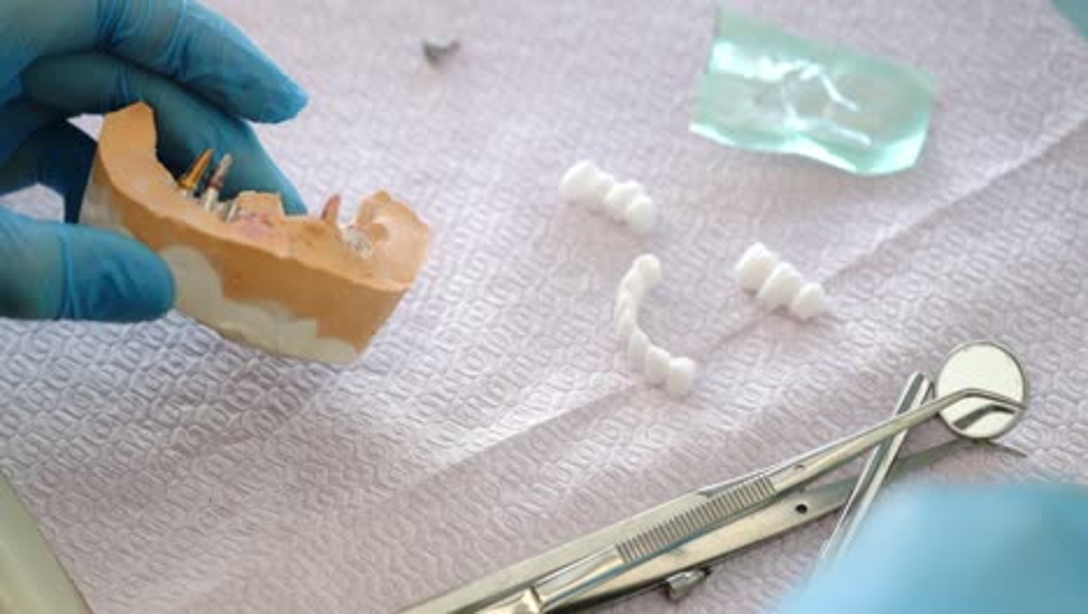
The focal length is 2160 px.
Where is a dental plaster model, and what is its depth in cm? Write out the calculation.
Pixel: (259, 250)
Opposite edges: (91, 180), (394, 305)
Size in pixels = √((394 − 91)² + (305 − 180)²) = 328 px
True size ≈ 6.0 cm
Distance = focal length × true size / size in pixels = 2160 × 6.0 / 328 = 39.5 cm
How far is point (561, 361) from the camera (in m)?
0.434
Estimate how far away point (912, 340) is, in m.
0.436
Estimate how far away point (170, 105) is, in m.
0.417
